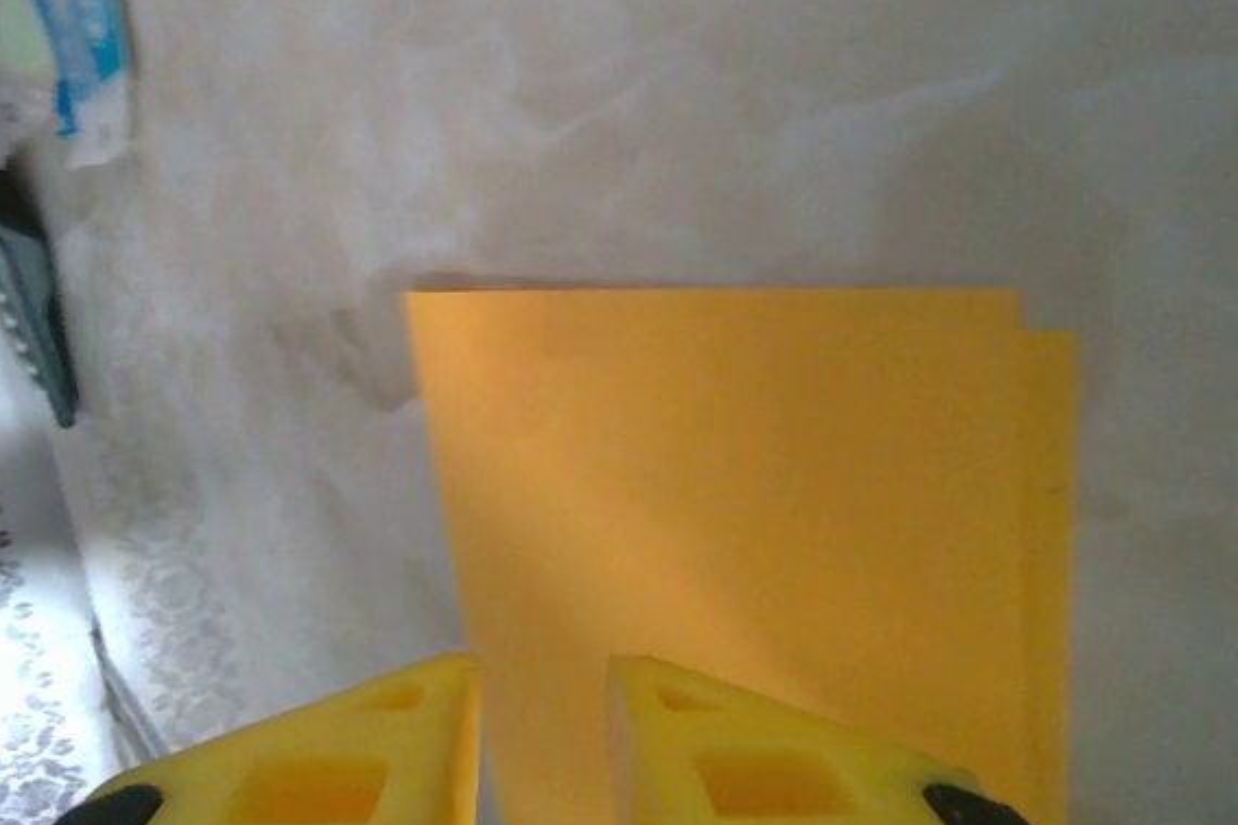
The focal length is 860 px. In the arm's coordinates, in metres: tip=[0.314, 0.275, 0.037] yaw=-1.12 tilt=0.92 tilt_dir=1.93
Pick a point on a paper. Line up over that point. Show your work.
Paper: pixel (736, 485)
Spot straight below the gripper: (701, 610)
Offset right in the picture: about 0.004 m
Offset up in the picture: about 0.019 m
Picture right, in the arm's axes = (cos(yaw), sin(yaw)) = (cos(-1.12), sin(-1.12)) = (0.436, -0.900)
Picture up, in the arm's axes = (-sin(yaw), cos(yaw)) = (0.900, 0.436)
Move = offset right * picture right + offset up * picture up = 0.004 * (0.436, -0.900) + 0.019 * (0.900, 0.436) = (0.019, 0.005) m
Target = tip + move = (0.314, 0.275) + (0.019, 0.005) = (0.333, 0.280) m
Distance to move = sqrt(0.019^2 + 0.005^2) = 0.01965 m
Lined up before the move (within 0.02 m)? 0.01965 < 0.02, so yes
